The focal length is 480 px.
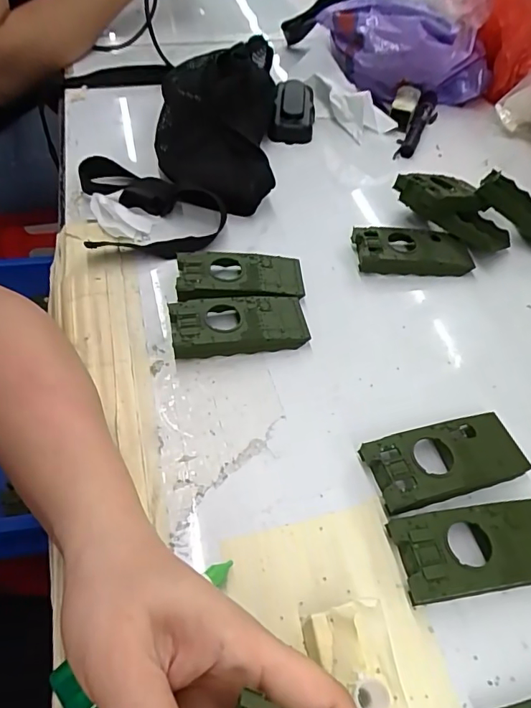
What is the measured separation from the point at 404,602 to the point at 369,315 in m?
0.224

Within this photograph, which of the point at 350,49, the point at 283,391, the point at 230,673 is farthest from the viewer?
the point at 350,49

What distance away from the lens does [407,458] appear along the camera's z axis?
307 millimetres

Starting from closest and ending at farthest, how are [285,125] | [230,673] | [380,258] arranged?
[230,673] → [380,258] → [285,125]

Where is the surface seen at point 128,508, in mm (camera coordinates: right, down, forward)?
(-62, 71, 215)

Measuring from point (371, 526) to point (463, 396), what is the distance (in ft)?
0.430

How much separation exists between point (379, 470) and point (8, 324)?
25.3cm

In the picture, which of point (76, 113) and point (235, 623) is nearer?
point (235, 623)

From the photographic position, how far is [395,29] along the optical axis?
587 mm

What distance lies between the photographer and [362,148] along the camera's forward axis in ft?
1.912

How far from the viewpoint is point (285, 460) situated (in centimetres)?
32.3

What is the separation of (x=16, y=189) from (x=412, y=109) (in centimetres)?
65.9

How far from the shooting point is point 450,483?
0.989 ft

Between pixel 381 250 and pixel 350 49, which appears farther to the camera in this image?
pixel 350 49

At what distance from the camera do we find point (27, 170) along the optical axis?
813mm

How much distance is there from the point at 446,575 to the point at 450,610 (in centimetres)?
2.5

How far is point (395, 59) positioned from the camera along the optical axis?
0.597m

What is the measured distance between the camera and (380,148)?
587mm

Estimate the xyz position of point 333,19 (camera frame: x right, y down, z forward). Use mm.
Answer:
(86, -428, 643)

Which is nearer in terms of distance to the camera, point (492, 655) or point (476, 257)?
point (492, 655)

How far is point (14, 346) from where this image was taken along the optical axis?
28.9 centimetres

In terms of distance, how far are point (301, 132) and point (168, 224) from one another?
216mm

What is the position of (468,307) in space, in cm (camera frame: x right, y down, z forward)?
(17.5, -3.9, 42.6)
